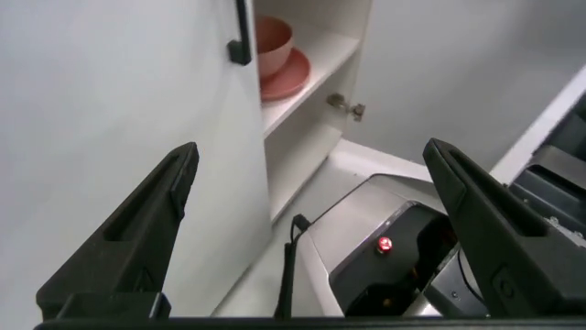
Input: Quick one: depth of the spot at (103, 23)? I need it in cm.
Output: Seen from the camera, the spot at (103, 23) lies at a depth of 17.7 centimeters.
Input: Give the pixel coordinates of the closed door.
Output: (109, 92)
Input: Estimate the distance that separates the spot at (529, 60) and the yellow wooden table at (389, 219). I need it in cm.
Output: No yellow wooden table in view, so I can't say.
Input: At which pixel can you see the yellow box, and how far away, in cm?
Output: This photo doesn't show any yellow box.
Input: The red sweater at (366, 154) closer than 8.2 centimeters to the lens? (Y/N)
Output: I can't answer that: there isn't a red sweater in the photo.
